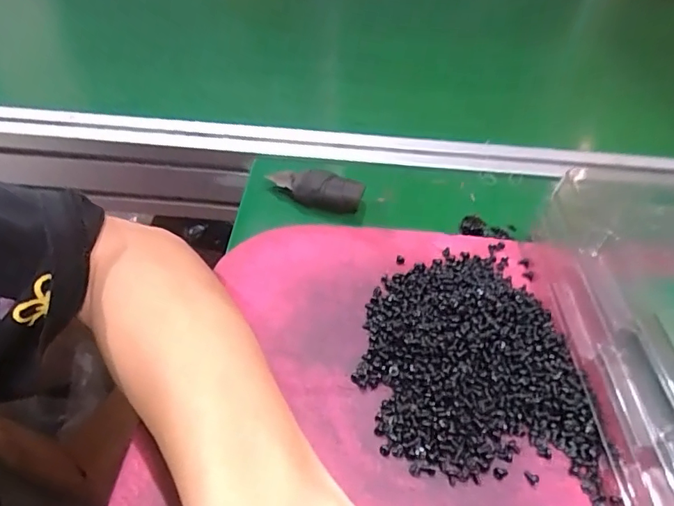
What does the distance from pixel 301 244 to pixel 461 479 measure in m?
0.168

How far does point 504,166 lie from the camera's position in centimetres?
42.7

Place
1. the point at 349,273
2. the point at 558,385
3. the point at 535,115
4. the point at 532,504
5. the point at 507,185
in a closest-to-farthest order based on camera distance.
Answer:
1. the point at 532,504
2. the point at 558,385
3. the point at 349,273
4. the point at 507,185
5. the point at 535,115

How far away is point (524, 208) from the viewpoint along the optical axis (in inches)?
15.30

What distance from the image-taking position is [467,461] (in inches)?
9.47

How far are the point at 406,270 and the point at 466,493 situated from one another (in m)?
0.133

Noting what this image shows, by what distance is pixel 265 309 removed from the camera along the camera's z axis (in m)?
0.299

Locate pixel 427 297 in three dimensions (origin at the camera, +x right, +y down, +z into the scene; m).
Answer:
(0.052, 0.026, 0.296)

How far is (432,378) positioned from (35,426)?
0.737 m

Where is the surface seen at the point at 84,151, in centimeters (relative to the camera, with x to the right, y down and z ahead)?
(-22.4, -9.0, 43.9)

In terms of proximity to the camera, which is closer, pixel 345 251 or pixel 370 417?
pixel 370 417

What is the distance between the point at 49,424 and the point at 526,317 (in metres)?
0.759

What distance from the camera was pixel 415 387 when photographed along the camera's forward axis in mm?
260

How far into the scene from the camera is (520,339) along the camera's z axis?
0.280 m

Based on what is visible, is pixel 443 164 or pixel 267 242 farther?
pixel 443 164

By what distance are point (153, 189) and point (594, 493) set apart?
40.7 cm

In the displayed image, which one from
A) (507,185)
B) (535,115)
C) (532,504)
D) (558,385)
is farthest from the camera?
(535,115)

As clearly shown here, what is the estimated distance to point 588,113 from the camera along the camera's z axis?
42.12 inches

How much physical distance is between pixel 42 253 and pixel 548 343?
26.2 centimetres

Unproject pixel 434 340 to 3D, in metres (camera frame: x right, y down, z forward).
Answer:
(0.051, 0.046, 0.274)

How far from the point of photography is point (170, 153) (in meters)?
0.438

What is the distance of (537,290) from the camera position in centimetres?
32.3

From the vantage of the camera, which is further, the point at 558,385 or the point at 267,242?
the point at 267,242
